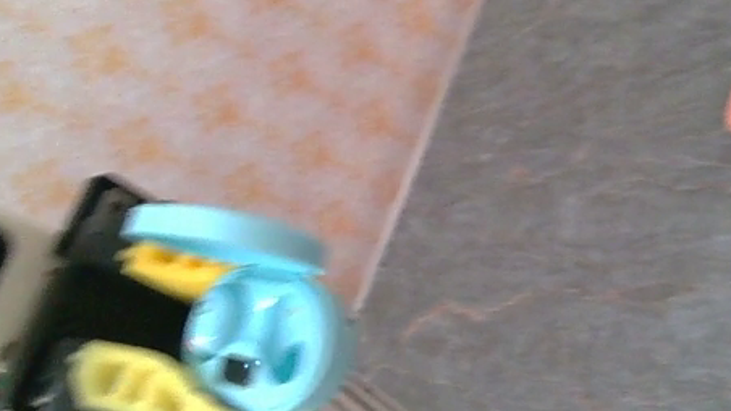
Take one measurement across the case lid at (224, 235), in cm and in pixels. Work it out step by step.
True size ≈ 5.4 cm
Edge pixels: (127, 217), (324, 255)
Size in pixels = √((324 − 127)² + (255 − 217)²) = 201 px
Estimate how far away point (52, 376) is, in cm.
19.3
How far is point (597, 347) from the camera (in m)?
0.51
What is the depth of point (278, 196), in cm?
76.6
